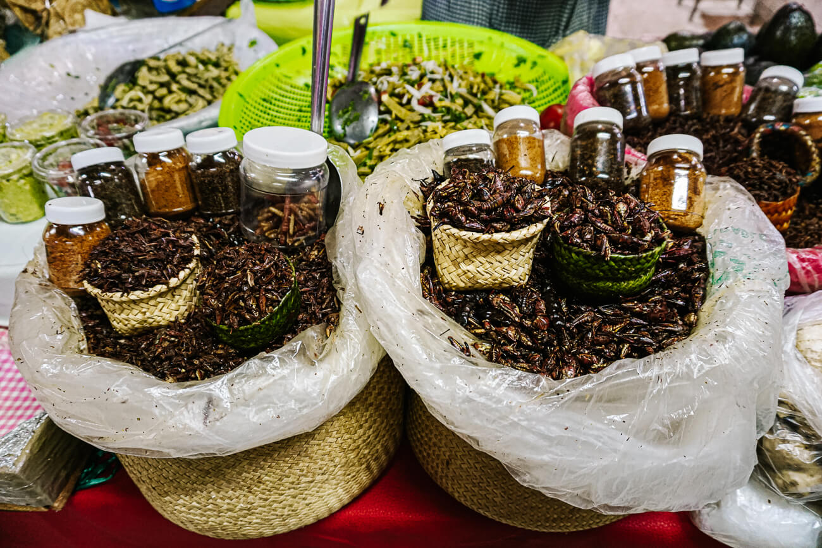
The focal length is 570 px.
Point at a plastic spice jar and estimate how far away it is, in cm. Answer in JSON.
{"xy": [284, 186], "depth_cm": 59.1}
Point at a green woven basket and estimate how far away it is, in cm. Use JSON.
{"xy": [387, 43], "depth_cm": 99.5}
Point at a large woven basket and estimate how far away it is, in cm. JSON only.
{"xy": [280, 471], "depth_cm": 52.6}
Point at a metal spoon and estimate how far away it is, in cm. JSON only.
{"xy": [355, 97], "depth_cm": 87.8}
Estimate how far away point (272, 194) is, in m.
0.596
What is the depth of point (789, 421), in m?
0.551
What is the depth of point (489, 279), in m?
0.540
